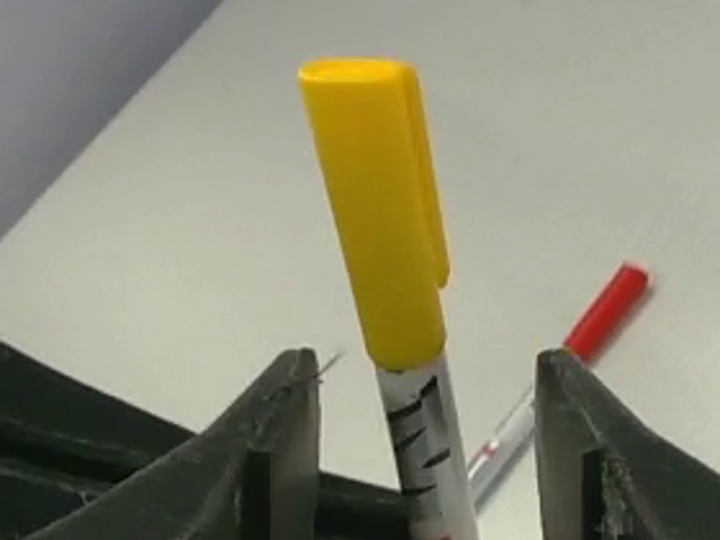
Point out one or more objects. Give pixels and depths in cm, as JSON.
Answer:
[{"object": "red-capped pen", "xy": [595, 317], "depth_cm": 37.5}, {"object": "yellow cap", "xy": [379, 212], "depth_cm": 11.6}]

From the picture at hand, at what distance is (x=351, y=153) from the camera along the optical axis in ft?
0.37

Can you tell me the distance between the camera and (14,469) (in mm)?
138

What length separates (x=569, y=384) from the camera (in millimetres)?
124

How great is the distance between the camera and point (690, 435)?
0.34 metres

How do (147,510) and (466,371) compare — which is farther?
(466,371)

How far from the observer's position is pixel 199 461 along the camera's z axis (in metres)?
0.10

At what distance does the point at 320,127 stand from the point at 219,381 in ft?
1.23

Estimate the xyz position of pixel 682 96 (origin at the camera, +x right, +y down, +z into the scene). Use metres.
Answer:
(0.139, -0.074, 0.424)

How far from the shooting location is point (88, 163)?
645mm

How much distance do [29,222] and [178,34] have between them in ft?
0.54

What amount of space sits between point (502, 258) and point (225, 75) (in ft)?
0.87

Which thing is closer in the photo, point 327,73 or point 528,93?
point 327,73

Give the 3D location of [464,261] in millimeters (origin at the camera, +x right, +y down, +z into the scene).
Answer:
(46, -4, 438)

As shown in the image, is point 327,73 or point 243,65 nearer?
point 327,73

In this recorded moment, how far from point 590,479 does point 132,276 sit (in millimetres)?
484

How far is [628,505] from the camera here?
0.09 metres

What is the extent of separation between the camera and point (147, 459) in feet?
0.48
